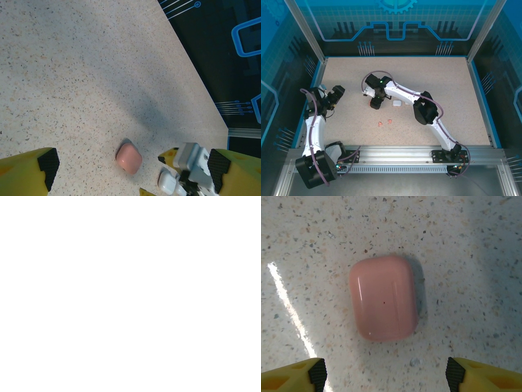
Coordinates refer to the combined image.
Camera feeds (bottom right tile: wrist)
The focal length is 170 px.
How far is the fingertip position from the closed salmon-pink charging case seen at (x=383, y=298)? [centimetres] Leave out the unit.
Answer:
4.2
